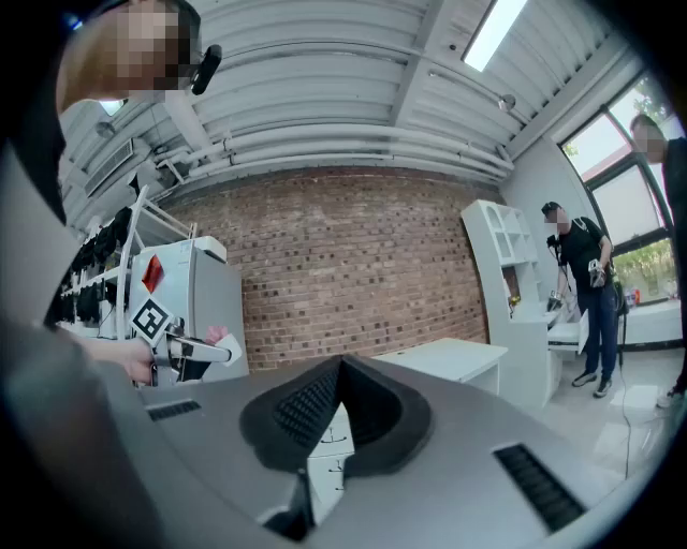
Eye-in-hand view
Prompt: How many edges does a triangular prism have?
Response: A triangular prism has nine edges.

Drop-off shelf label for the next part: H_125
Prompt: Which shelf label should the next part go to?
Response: It should go to the shelf labelled H_125.

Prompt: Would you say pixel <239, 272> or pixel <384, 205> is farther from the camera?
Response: pixel <384, 205>

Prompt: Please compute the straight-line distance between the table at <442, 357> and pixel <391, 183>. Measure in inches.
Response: 62.8

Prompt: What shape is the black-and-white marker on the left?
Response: It's a square, tilted so it looks like a diamond.

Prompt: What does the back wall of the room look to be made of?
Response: It looks like it's made of brick.

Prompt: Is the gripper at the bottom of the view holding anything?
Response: No, there doesn't seem to be anything held between its dark fingertips.

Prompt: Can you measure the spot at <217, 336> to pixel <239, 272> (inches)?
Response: 39.0

